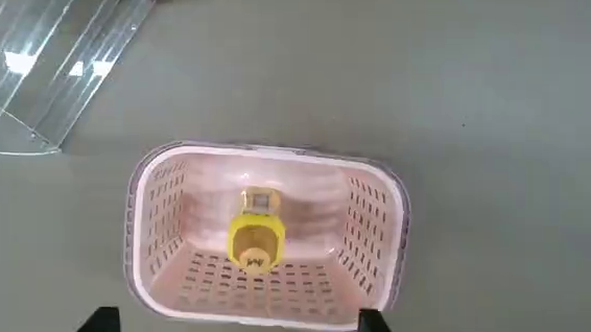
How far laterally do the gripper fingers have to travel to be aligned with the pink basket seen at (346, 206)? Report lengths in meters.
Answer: Right: 0.121 m.
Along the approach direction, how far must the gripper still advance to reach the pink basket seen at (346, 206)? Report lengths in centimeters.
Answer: Approx. 43.0 cm.
